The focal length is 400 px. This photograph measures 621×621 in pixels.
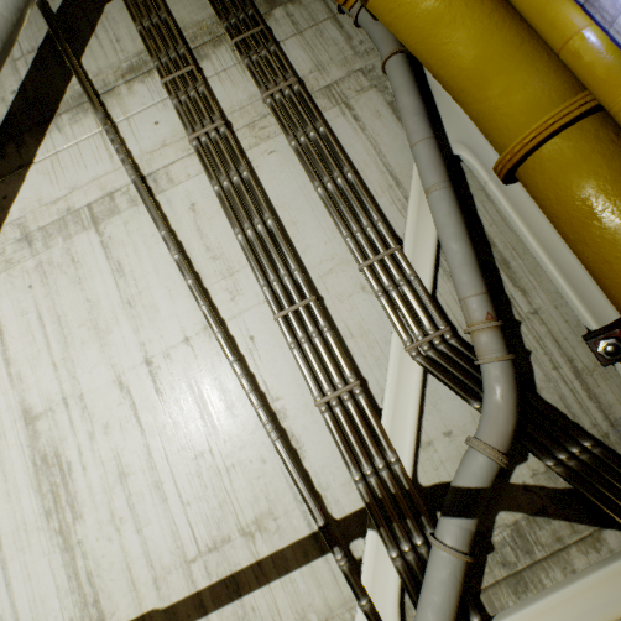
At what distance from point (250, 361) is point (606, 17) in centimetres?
380

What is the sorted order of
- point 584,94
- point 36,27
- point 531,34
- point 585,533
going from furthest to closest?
point 36,27 → point 585,533 → point 531,34 → point 584,94

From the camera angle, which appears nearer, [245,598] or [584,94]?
[584,94]

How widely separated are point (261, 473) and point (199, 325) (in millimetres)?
1441

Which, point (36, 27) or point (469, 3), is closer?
point (469, 3)

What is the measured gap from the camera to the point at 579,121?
2.97 metres

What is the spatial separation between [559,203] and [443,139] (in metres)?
1.30

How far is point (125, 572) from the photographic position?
3.44m

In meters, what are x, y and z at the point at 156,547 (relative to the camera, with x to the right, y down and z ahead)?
(-1.33, 2.02, 3.47)

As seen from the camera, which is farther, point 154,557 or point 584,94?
point 154,557

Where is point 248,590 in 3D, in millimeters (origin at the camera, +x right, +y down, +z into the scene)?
(-522, 2271, 3372)

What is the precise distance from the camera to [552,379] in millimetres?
3533

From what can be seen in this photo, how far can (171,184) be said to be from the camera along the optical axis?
4102 mm

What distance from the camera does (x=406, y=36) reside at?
10.9 feet

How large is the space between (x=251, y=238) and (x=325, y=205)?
79cm

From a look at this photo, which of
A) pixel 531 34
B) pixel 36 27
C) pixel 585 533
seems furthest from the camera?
pixel 36 27

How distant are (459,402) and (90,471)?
3.35 meters

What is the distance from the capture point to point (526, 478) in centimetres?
341

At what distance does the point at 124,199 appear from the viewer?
4102 mm

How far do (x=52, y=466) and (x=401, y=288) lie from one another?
3.60 meters

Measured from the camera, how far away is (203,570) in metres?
3.41

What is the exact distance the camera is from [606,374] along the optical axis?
3515 mm

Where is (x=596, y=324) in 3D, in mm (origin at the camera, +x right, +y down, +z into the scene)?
(2397, 106, 3495)
